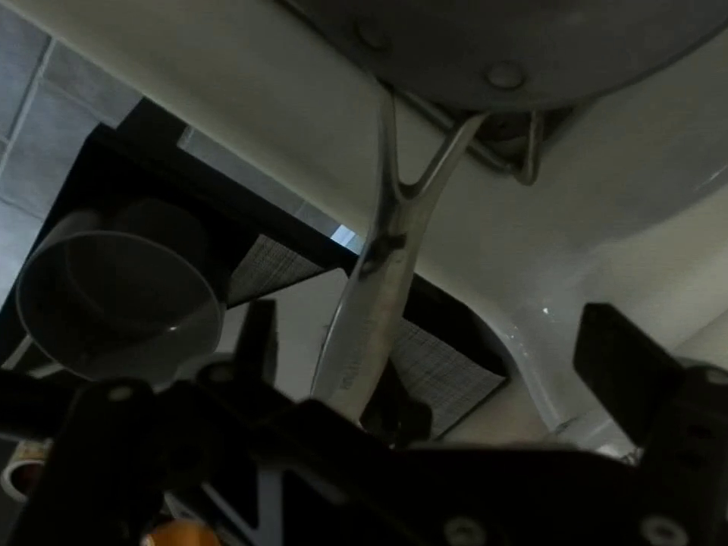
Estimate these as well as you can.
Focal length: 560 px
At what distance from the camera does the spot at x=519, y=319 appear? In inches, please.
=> Maybe 14.6in.
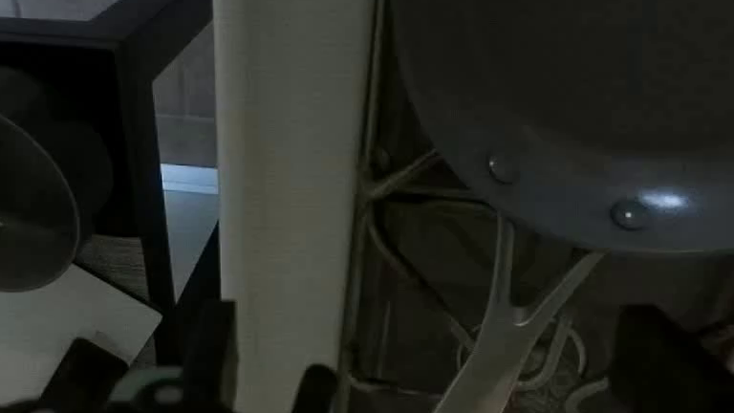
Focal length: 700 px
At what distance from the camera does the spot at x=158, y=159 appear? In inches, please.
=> Maybe 23.9in.
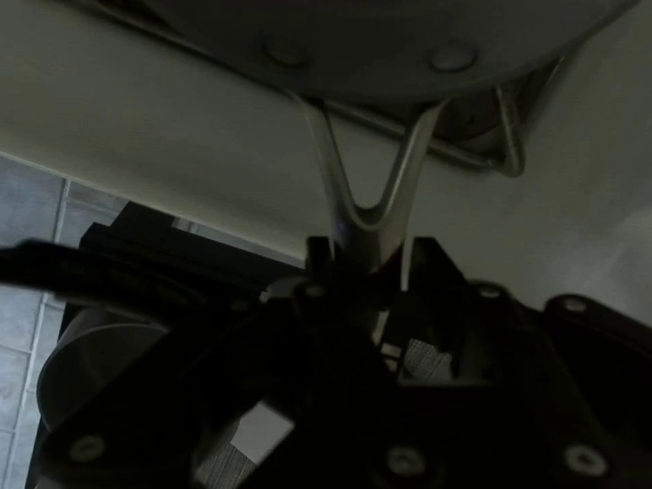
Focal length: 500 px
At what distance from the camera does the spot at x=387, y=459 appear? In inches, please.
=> Maybe 2.8in.
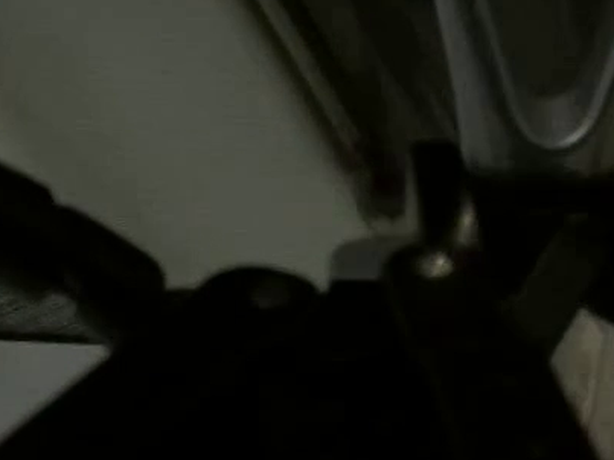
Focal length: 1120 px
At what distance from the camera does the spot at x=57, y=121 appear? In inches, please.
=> Maybe 10.0in.
